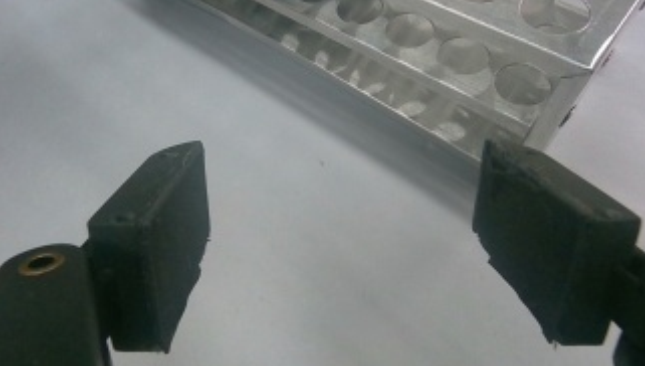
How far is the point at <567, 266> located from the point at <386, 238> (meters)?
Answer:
Roughly 0.099 m.
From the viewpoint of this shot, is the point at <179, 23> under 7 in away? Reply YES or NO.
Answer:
NO
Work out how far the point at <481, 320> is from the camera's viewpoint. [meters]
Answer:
Around 0.155 m.
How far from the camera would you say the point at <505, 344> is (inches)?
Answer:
Roughly 5.9 in.
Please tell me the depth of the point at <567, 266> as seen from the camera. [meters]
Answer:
Its depth is about 0.075 m.
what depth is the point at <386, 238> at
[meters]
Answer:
Estimated at 0.172 m.
